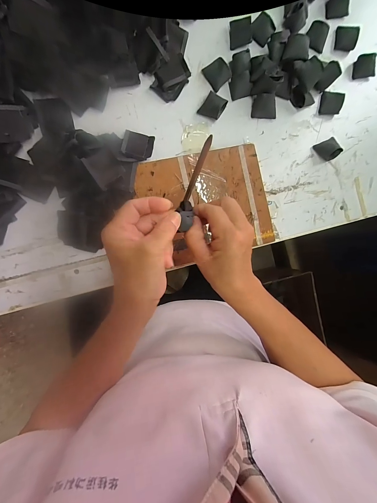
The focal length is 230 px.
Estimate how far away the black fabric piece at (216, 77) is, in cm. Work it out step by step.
Edge pixels: (209, 63), (224, 84)
Physical size ≈ 4.3 cm
Apparent size = √((224 − 209)² + (84 − 63)²) = 26 px
Distance = focal length × physical size / apparent size = 230 × 4.3 / 26 = 38.0 cm
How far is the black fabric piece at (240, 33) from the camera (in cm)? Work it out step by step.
Edge pixels: (250, 16), (230, 50)
Physical size ≈ 6.8 cm
Apparent size = √((250 − 230)² + (50 − 16)²) = 39 px
Distance = focal length × physical size / apparent size = 230 × 6.8 / 39 = 40.1 cm
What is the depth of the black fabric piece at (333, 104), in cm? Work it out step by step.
Edge pixels: (319, 103), (343, 103)
Physical size ≈ 4.4 cm
Apparent size = 343 − 319 = 24 px
Distance = focal length × physical size / apparent size = 230 × 4.4 / 24 = 42.2 cm
